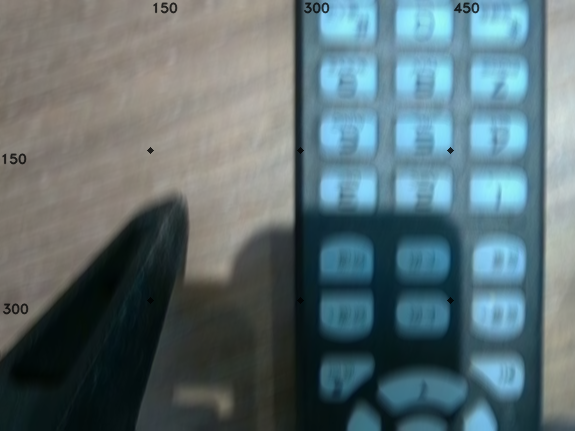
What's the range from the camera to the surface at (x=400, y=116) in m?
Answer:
0.113
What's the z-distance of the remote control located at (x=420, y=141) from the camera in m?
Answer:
0.112
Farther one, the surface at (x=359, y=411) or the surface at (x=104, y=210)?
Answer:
surface at (x=104, y=210)
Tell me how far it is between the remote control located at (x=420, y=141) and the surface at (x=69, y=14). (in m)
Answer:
0.087
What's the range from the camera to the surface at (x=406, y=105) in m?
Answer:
0.113
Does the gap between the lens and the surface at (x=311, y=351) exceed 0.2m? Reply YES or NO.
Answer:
NO
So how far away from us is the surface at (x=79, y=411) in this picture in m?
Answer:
0.079
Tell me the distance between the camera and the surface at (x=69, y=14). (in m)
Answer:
0.141
